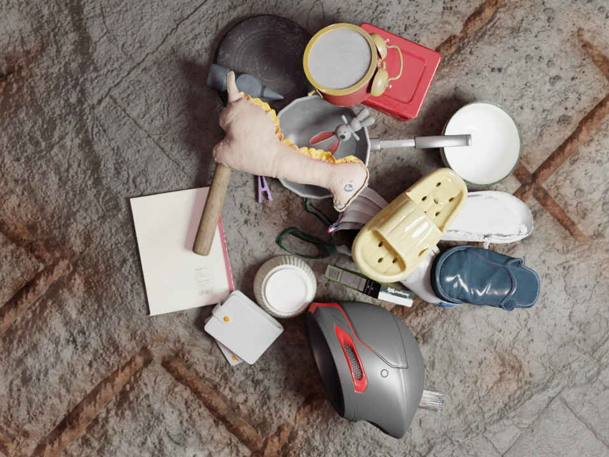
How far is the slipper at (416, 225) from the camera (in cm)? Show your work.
Opposite edges: (362, 273), (460, 176)
True size across the view ≈ 22.7 cm
Size in the image = √((460 - 362)² + (273 - 176)²) = 138 px
Focal length ≈ 580 px
Distance = focal length × true size / size in the image = 580 × 22.7 / 138 = 95.4 cm
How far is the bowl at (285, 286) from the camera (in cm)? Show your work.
Opposite edges: (253, 286), (316, 286)
True size across the view ≈ 11.3 cm
Size in the image = 316 - 253 = 63 px
Distance = focal length × true size / size in the image = 580 × 11.3 / 63 = 104.0 cm
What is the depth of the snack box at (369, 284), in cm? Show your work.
Opposite edges: (325, 270), (413, 302)
True size across the view ≈ 16.0 cm
Size in the image = √((413 - 325)² + (302 - 270)²) = 94 px
Distance = focal length × true size / size in the image = 580 × 16.0 / 94 = 98.7 cm
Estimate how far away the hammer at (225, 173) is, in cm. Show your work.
Opposite edges: (268, 87), (192, 249)
True size across the view ≈ 30.8 cm
Size in the image = √((268 - 192)² + (249 - 87)²) = 179 px
Distance = focal length × true size / size in the image = 580 × 30.8 / 179 = 99.8 cm
